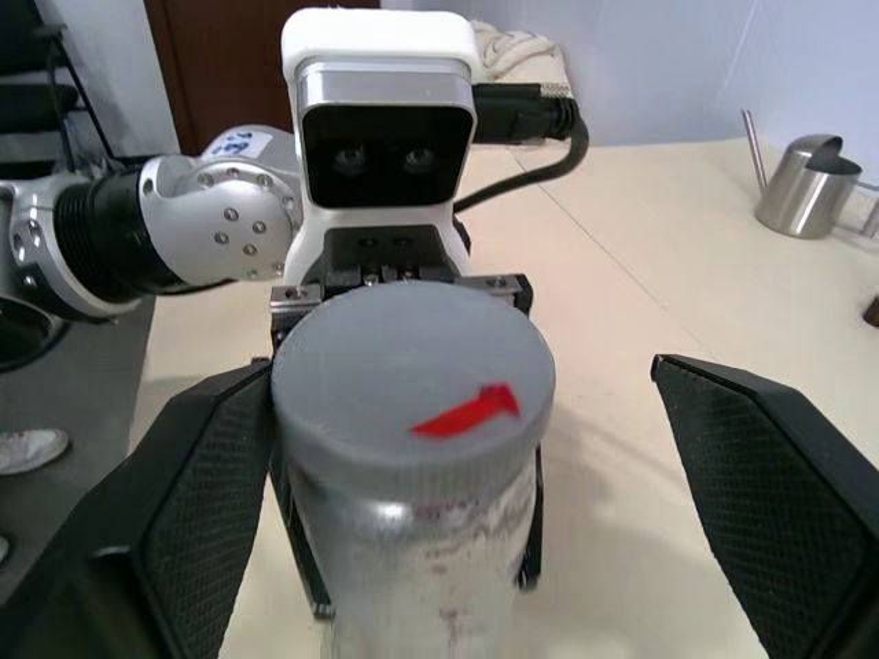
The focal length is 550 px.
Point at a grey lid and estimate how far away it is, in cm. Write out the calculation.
Position in the image: (389, 356)
Endpoints: (272, 391), (552, 391)
Apparent span = 552 − 272 = 280 px
Real span ≈ 4.6 cm
Distance from the camera = focal length × real span ÷ apparent span = 550 × 4.6 ÷ 280 = 9.0 cm
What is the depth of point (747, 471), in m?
0.07
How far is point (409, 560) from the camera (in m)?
0.09
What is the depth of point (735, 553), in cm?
7.8
